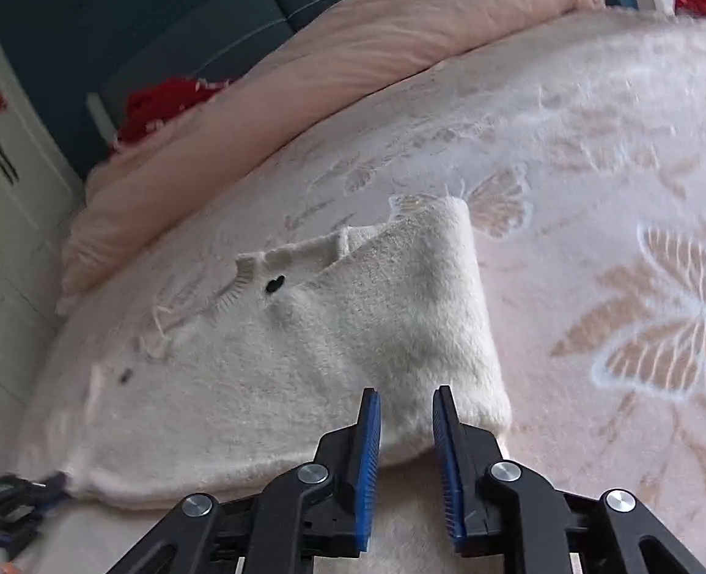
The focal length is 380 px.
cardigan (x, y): column 291, row 362
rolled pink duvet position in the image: column 340, row 36
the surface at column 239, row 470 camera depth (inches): 7.3
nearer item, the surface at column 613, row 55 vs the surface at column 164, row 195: surface at column 613, row 55
